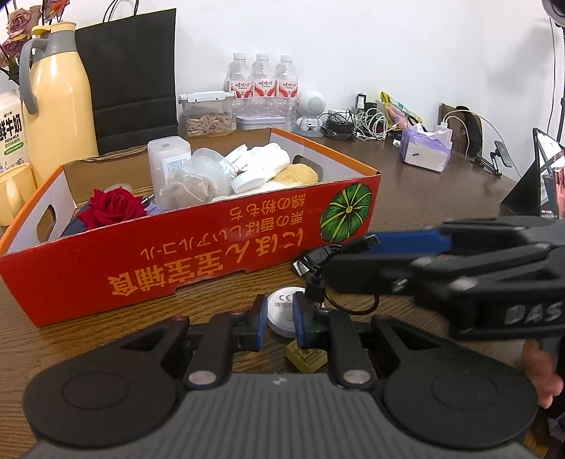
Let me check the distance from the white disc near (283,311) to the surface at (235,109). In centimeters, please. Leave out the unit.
57.0
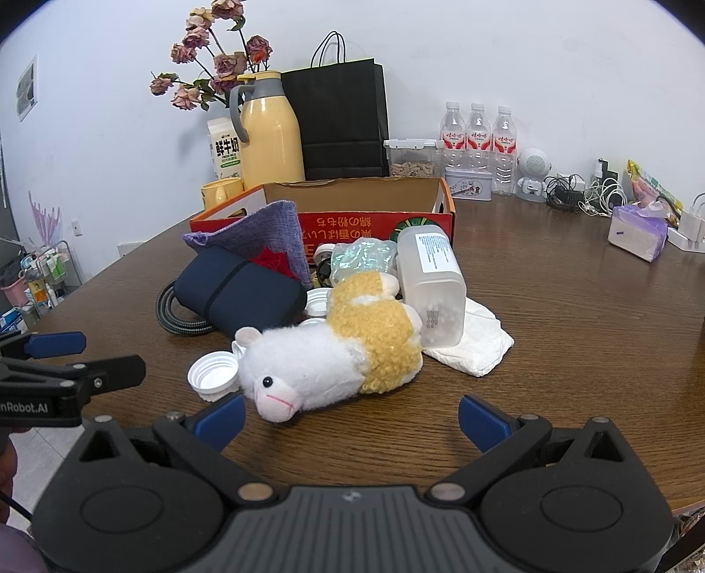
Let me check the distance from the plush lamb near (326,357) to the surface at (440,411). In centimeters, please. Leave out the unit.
8.3
